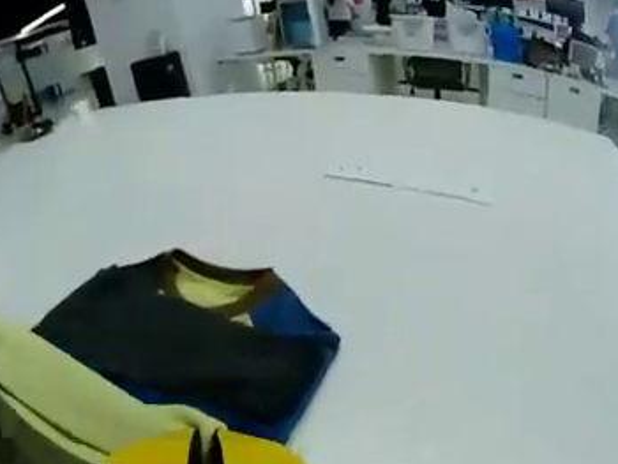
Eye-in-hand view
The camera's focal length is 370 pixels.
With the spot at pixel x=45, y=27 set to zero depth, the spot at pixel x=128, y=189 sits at -151.3 in.
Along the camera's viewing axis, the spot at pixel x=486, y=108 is 38.4 in out.
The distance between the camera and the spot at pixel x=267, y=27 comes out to 99.5 in.
